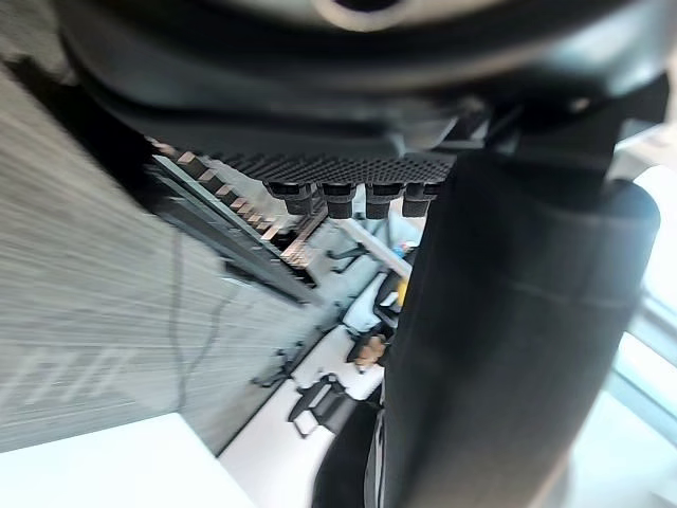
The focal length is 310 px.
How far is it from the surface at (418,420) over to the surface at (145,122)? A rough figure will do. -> 3 in
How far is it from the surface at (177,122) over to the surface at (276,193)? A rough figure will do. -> 2 in
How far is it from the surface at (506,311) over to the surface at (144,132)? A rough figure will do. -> 3 in
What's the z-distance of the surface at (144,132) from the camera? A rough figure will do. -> 2 in
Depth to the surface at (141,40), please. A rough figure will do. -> 2 in
